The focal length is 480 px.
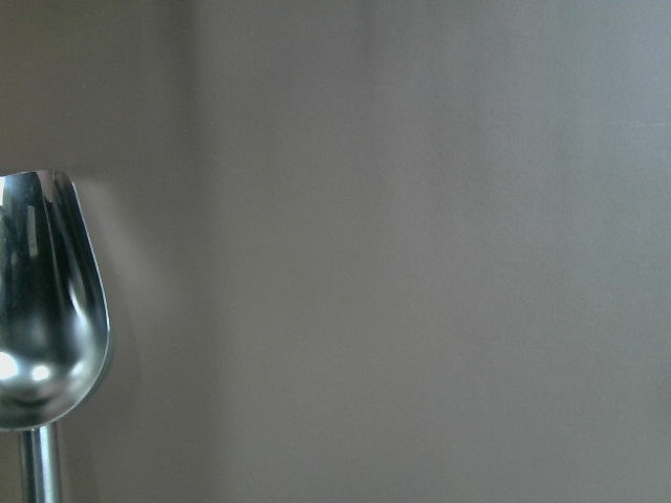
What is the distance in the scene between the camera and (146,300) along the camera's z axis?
304 millimetres

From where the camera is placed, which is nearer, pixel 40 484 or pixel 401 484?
pixel 40 484

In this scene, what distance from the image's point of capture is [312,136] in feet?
0.989

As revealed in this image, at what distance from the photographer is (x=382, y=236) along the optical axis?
30.8 cm

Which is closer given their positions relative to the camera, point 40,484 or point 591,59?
point 40,484

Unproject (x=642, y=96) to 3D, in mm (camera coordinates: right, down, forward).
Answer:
(195, -98, 309)

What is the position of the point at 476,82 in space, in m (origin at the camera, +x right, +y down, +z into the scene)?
(0.087, -0.105, 0.304)

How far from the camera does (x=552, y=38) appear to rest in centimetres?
30.4

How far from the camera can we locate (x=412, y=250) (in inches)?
12.18

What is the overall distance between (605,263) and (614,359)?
0.065 meters

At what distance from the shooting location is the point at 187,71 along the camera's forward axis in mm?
295

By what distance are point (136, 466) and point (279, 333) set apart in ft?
0.413

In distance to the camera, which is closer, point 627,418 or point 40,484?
point 40,484

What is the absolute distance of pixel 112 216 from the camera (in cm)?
30.0

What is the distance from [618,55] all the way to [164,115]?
0.942ft

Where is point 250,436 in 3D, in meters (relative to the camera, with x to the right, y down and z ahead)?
(-0.056, 0.121, 0.313)

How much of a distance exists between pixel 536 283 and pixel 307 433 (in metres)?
0.177

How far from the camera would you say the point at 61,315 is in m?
0.285

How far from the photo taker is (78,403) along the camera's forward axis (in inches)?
10.20

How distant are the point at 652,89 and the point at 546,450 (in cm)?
24.5

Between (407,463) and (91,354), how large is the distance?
20.9cm
